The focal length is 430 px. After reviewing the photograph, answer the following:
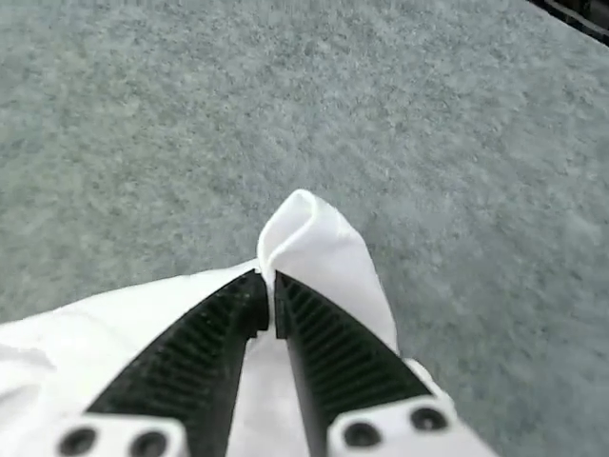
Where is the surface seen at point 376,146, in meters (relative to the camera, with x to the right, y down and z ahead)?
(0.033, -0.032, 0.183)

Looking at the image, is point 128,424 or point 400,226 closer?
point 128,424

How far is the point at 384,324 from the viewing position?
14.3 cm

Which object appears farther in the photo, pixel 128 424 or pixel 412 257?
pixel 412 257

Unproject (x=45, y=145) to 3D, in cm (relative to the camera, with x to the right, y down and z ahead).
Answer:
(-9.7, -2.9, 16.6)

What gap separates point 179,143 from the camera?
0.173m

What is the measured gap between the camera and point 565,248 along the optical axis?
17.9 cm

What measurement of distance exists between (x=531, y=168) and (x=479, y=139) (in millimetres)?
25

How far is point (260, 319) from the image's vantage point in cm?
12.4

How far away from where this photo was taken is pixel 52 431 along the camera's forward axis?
0.072m

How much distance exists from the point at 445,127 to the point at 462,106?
0.014 metres

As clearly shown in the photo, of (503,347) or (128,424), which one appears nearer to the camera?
(128,424)

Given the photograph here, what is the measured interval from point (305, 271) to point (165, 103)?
0.094 m

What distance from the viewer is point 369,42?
0.197 m

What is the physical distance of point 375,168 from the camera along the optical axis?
18.0cm

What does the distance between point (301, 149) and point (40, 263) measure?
0.346 feet

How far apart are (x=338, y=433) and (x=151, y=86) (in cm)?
15.4

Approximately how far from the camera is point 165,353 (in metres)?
0.095

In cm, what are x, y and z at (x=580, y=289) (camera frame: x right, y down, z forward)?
(11.4, 2.7, 17.5)

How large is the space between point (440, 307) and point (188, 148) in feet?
0.382

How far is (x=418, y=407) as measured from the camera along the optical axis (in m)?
0.079
